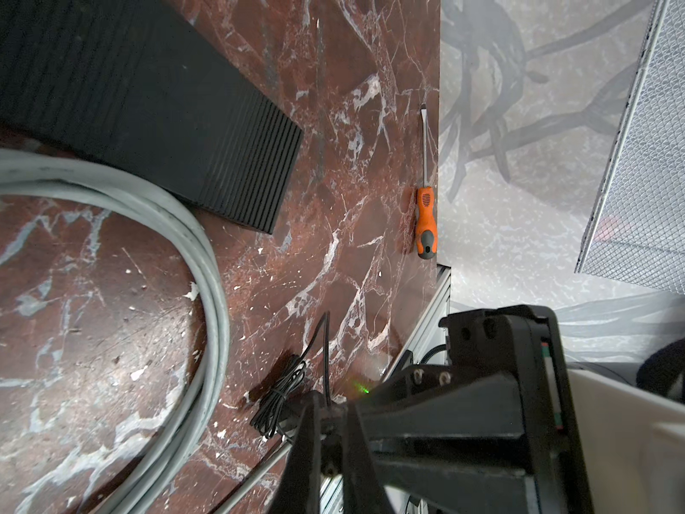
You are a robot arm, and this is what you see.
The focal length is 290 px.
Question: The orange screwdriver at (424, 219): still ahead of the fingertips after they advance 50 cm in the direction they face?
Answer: nope

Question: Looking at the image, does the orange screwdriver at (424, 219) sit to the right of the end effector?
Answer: yep

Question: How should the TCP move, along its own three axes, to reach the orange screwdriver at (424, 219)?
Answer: 13.6 cm to the right / 5.2 cm down / 32.7 cm forward

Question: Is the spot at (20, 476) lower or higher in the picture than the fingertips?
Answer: lower

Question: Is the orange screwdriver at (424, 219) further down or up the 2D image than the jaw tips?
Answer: up

